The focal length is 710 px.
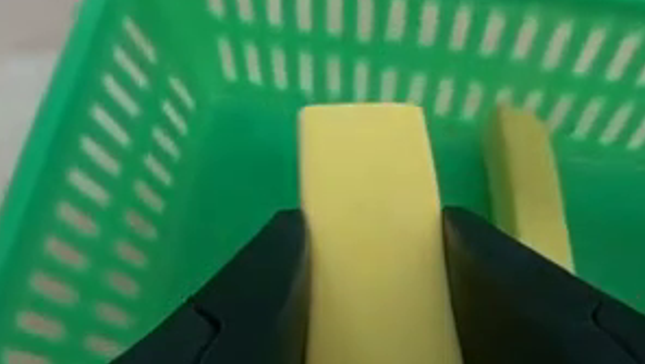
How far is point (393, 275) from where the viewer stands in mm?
101

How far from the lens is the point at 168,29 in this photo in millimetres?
168

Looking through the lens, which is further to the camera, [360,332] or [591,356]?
[360,332]

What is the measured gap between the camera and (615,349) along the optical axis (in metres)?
0.07

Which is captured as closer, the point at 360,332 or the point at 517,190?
the point at 360,332

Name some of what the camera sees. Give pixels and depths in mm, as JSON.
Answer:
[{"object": "yellow block", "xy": [375, 253], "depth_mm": 103}, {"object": "green tray", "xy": [149, 68], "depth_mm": 164}]

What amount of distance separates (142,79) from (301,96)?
0.04 metres

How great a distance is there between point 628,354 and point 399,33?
10.9 cm

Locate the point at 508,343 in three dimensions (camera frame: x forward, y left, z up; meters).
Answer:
(0.078, -0.020, -0.017)

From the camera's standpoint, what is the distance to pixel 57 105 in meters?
0.14

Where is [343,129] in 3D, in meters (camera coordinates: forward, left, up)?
(0.115, -0.003, 0.009)

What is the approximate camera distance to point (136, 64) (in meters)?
0.16

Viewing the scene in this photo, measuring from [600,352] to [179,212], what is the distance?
0.13 meters

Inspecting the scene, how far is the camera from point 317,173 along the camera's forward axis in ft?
0.36

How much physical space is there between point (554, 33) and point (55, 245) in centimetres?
11.3

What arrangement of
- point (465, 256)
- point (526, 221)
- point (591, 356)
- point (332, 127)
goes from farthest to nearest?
1. point (526, 221)
2. point (332, 127)
3. point (465, 256)
4. point (591, 356)

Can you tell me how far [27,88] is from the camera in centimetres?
20.1

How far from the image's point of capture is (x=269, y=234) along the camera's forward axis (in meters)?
0.10
